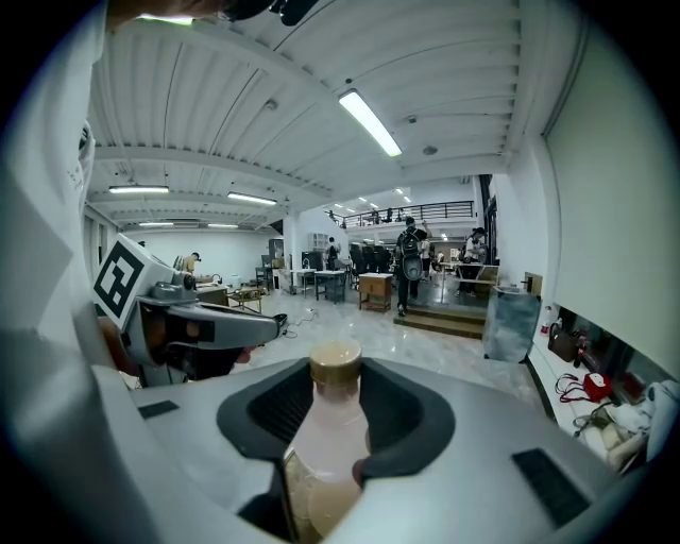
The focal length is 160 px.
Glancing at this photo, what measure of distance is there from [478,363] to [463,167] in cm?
293.5

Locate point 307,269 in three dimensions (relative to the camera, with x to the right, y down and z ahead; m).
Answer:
(-0.875, -0.266, 4.346)

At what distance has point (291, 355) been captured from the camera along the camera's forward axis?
174.2cm

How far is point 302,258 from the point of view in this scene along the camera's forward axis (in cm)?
486.3

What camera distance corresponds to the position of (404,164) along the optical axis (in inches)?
95.97

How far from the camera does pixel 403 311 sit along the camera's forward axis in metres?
2.615

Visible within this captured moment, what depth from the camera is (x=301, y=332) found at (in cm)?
234.9

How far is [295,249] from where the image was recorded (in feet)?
15.728

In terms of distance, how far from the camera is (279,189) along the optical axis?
339.8 centimetres

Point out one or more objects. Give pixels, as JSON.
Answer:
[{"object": "small container", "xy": [326, 420]}]

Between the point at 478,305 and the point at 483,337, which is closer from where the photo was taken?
the point at 483,337

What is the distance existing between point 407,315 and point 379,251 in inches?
64.93

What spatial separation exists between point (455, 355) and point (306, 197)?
4440mm

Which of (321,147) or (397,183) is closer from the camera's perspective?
(321,147)

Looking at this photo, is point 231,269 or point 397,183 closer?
point 397,183

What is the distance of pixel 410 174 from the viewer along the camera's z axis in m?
2.555

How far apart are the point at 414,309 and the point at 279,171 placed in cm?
353.3

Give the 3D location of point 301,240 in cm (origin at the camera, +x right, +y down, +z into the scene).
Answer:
(-120.6, -121.1, 490.9)
